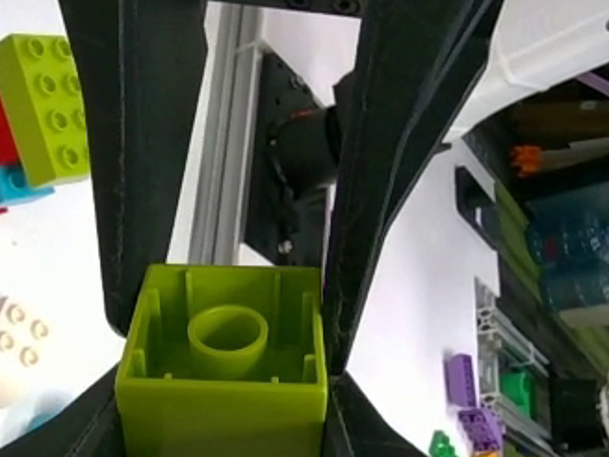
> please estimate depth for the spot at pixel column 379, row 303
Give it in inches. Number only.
29.5
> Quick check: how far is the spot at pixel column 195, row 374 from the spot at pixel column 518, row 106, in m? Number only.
4.646
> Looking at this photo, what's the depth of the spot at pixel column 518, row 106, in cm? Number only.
452.4
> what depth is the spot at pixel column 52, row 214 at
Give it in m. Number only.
0.420
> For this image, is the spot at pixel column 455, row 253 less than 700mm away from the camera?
no
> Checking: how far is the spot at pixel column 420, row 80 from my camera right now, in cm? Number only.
10.9
